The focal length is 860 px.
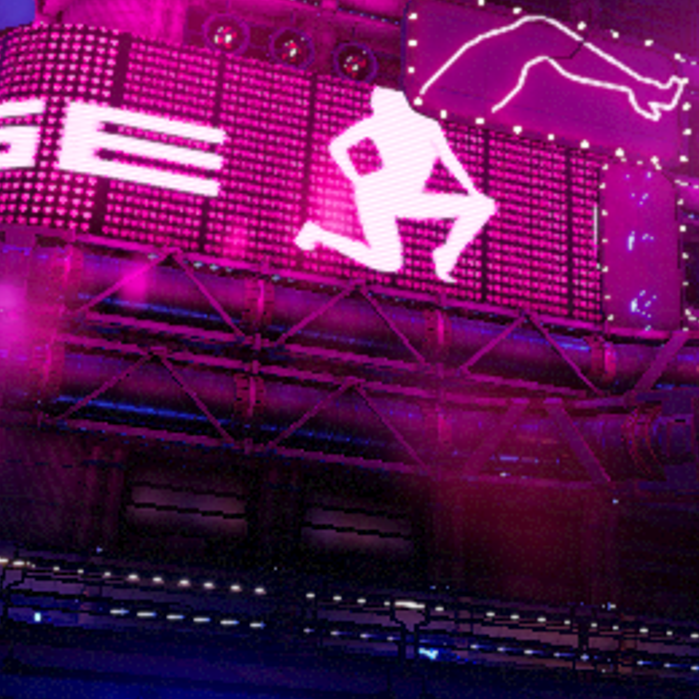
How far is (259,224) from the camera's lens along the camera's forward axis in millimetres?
23848

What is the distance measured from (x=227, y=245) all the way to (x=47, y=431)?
692cm

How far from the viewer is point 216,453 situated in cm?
2275

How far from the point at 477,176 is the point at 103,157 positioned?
11.4 meters

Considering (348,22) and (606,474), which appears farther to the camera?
(348,22)

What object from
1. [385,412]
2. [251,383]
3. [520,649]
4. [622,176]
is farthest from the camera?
[622,176]

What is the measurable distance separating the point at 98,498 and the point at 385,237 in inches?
429

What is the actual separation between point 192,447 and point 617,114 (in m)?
17.8

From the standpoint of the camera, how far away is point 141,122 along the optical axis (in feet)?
75.3

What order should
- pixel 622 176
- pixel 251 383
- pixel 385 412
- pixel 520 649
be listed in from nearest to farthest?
pixel 251 383
pixel 385 412
pixel 520 649
pixel 622 176

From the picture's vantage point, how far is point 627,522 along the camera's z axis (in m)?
29.2

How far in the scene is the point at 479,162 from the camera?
27.0m

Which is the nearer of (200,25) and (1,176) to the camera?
(1,176)

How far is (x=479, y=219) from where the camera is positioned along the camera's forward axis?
87.5 feet

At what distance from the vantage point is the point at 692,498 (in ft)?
71.9

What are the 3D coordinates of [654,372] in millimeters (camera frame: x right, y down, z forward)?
(7975, 417, 25554)

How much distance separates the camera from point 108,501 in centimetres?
2258

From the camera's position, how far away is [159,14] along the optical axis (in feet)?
83.3

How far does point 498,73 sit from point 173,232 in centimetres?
1209

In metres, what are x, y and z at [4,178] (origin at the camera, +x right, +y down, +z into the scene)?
(-9.50, -4.70, 21.96)

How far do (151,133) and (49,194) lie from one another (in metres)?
3.39

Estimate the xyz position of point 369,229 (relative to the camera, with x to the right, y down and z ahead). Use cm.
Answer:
(41, -357, 2516)

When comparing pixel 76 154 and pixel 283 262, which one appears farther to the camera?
pixel 283 262
